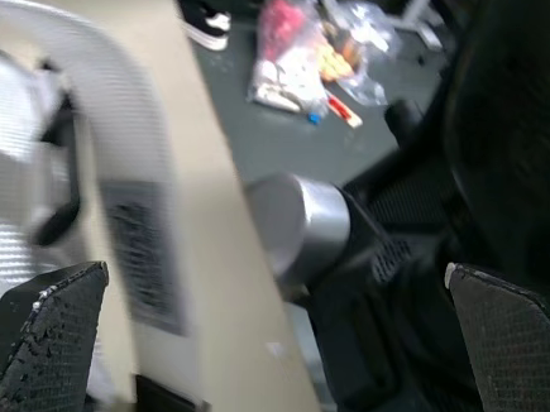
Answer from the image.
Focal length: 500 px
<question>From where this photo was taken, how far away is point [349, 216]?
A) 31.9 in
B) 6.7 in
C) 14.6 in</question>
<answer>C</answer>
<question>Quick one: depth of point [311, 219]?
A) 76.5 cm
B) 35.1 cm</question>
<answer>B</answer>
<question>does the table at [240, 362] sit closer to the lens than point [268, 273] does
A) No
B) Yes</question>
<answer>B</answer>
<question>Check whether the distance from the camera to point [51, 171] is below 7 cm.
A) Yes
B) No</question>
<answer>B</answer>
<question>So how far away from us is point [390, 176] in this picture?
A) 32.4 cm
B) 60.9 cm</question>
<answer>B</answer>
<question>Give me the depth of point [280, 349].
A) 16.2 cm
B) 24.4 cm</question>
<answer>A</answer>
